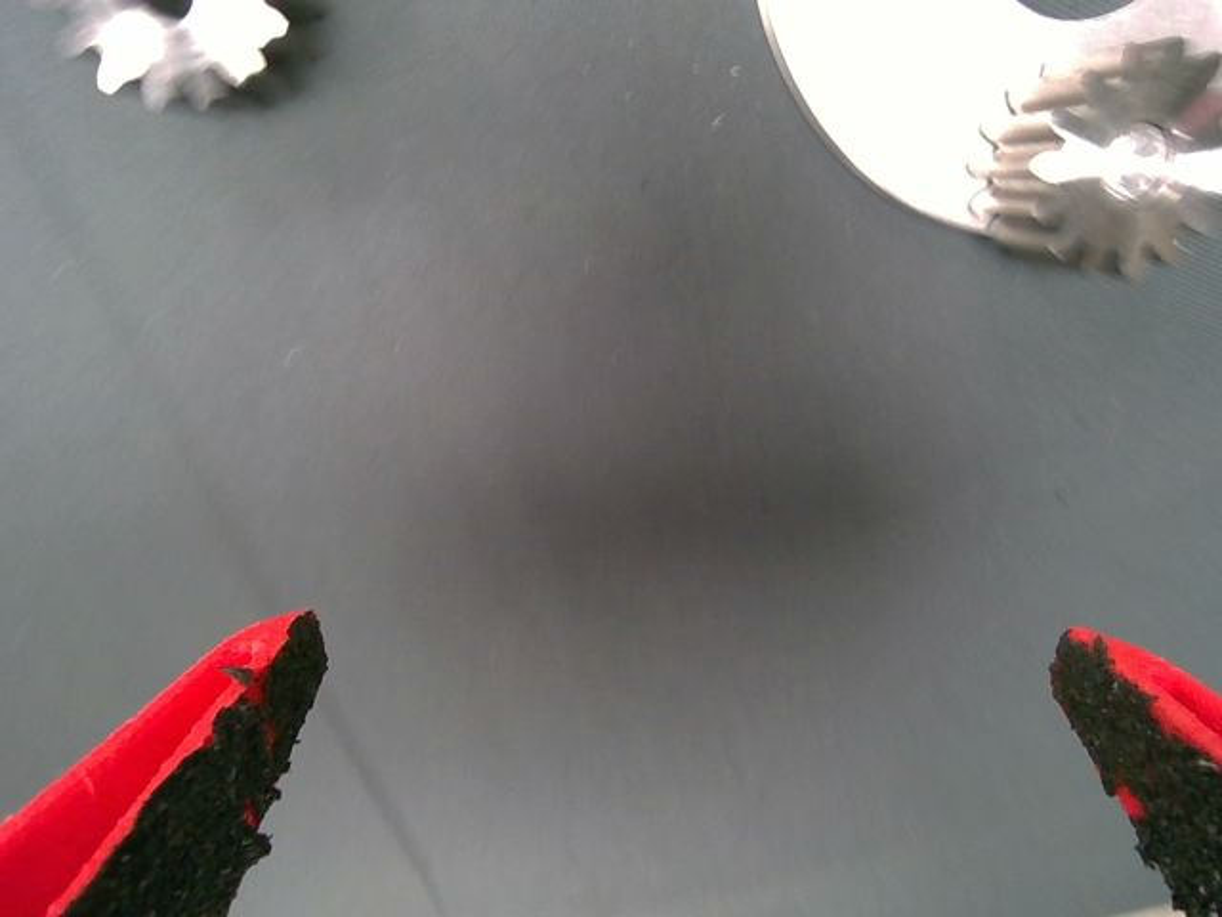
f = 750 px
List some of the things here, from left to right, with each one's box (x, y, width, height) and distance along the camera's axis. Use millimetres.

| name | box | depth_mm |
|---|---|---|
| silver metal gear | [40, 0, 250, 111] | 157 |
| silver metal disc | [760, 0, 462, 233] | 166 |
| silver metal gear | [974, 38, 248, 239] | 169 |

